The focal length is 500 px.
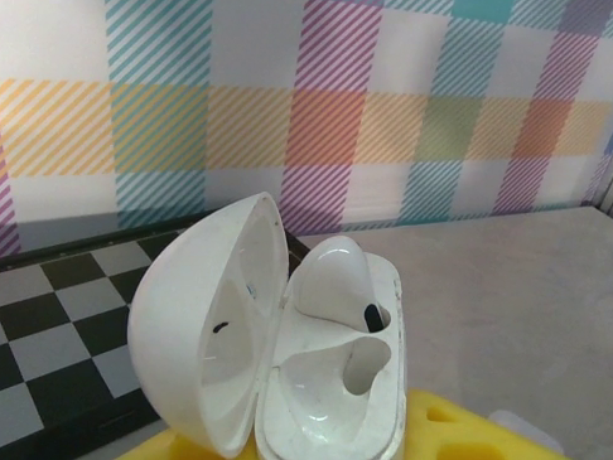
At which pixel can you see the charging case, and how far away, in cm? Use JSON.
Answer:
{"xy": [329, 425], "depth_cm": 6.5}

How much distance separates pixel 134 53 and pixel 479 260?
0.440m

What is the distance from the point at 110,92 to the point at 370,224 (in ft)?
1.145

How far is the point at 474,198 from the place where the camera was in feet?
2.336

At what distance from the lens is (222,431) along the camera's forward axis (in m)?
0.063

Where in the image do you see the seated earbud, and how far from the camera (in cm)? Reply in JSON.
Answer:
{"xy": [342, 280], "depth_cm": 7.8}

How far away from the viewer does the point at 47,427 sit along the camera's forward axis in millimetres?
290

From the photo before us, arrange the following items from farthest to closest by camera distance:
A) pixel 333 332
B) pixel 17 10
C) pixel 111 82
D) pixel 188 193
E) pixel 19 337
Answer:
1. pixel 188 193
2. pixel 111 82
3. pixel 17 10
4. pixel 19 337
5. pixel 333 332

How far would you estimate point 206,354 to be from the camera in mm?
64

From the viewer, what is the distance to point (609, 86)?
2.332 ft

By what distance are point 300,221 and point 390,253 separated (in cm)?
11.5

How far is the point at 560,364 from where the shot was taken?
0.455 m

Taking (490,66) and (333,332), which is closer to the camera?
(333,332)

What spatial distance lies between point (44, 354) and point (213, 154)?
0.839 feet

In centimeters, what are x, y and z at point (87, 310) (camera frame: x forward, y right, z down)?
(37.6, -16.2, 6.0)

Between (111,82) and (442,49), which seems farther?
(442,49)

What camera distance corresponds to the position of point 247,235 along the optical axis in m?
0.079

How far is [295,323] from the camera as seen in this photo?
0.260ft

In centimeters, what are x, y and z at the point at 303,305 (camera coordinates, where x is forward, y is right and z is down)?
(8.1, 0.0, 1.2)
